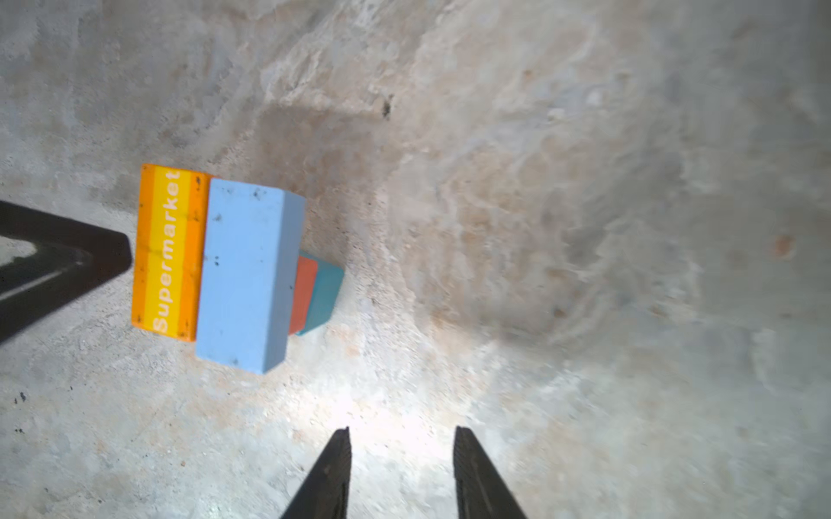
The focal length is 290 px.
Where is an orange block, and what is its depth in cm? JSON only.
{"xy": [298, 323], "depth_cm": 12.5}
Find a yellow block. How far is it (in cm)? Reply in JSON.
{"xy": [174, 190], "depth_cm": 10.3}
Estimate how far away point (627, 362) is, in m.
0.133
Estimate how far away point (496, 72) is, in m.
0.134
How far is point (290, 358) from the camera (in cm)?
16.8
